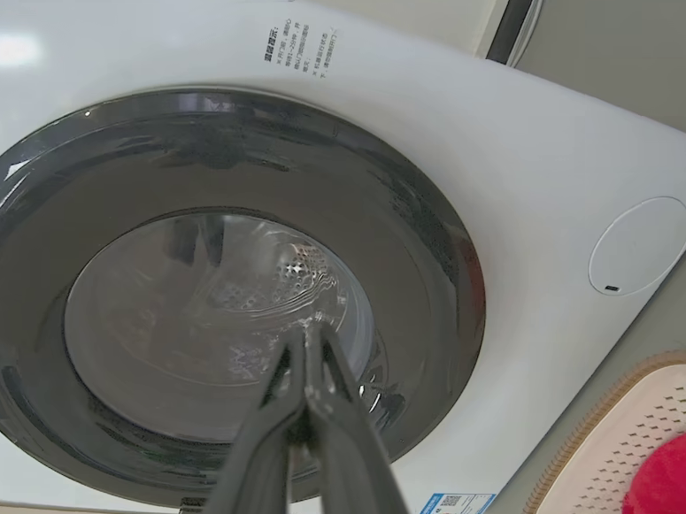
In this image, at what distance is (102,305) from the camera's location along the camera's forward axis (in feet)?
1.176

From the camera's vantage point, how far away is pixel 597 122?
14.12 inches

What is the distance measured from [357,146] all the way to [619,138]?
0.226 metres

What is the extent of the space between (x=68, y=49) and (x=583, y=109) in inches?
14.50

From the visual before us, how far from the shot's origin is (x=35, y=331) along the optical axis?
1.023 ft

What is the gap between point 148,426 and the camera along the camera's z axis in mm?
422

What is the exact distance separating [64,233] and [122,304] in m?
0.105

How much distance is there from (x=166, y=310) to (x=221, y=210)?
0.147 meters

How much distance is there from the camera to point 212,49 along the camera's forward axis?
27.3 cm

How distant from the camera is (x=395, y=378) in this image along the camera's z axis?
40.7 centimetres

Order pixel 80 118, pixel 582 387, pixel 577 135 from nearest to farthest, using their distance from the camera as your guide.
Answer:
pixel 80 118 → pixel 577 135 → pixel 582 387

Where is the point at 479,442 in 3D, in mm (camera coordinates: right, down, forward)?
(159, 219, 520)

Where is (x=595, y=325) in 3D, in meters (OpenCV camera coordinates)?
(0.254, 0.070, 0.458)

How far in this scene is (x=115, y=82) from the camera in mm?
266

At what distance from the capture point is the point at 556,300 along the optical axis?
1.426 feet

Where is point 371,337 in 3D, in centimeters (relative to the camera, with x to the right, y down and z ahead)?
(2.5, 7.3, 39.1)

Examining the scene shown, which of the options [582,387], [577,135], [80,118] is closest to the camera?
[80,118]

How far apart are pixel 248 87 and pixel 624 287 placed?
1.294ft

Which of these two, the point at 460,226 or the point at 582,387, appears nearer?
the point at 460,226

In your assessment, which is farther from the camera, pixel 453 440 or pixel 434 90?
pixel 453 440

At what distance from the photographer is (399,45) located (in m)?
0.297

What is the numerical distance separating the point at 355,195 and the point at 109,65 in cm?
18.0

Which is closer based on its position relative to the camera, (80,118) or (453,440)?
(80,118)
